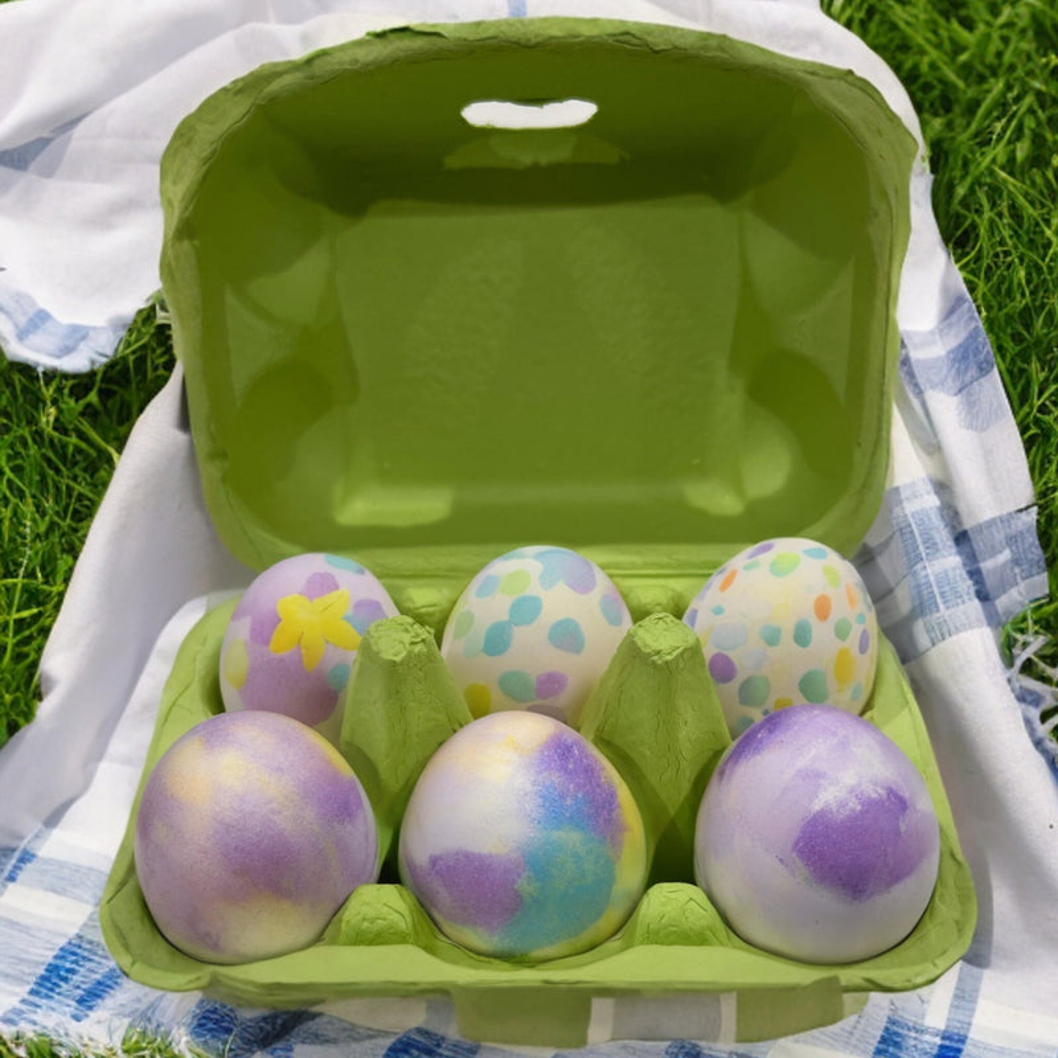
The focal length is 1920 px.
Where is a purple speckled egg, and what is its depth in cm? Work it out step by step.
Location: (251, 839)
Opposite edges: (193, 955), (304, 725)
Apparent size = sqrt((304 - 193)**2 + (955 - 725)**2) = 255 px
Real size ~ 4.4 cm
Distance = focal length * real size / apparent size = 1920 * 4.4 / 255 = 33.1 cm
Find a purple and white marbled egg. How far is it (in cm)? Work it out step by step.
Location: (816, 837)
Opposite edges: (774, 713), (858, 959)
Apparent size = sqrt((858 - 774)**2 + (959 - 713)**2) = 260 px
Real size ~ 4.5 cm
Distance = focal length * real size / apparent size = 1920 * 4.5 / 260 = 33.2 cm
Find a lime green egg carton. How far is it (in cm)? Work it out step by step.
Location: (523, 407)
Opposite edges: (523, 27), (562, 1042)
Apparent size = sqrt((562 - 523)**2 + (1042 - 27)**2) = 1016 px
Real size ~ 21.3 cm
Distance = focal length * real size / apparent size = 1920 * 21.3 / 1016 = 40.3 cm
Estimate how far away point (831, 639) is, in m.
0.370
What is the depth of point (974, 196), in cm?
47.9
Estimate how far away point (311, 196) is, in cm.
40.4
